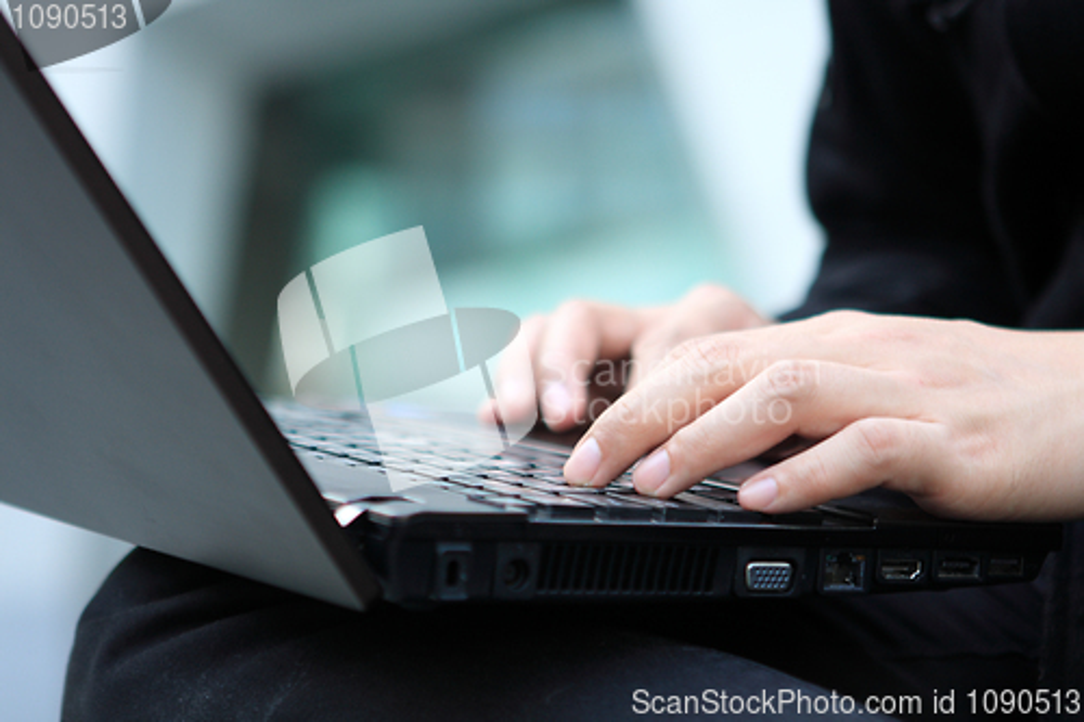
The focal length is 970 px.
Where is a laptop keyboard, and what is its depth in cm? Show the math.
Location: (521, 478)
Endpoints: (282, 430), (863, 517)
Apparent span = sqrt((863 - 282)**2 + (517 - 430)**2) = 587 px
True span ~ 22.0 cm
Depth = focal length * true span / apparent span = 970 * 22.0 / 587 = 36.4 cm
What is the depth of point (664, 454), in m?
0.344
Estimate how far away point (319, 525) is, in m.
0.235
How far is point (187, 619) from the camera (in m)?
0.339
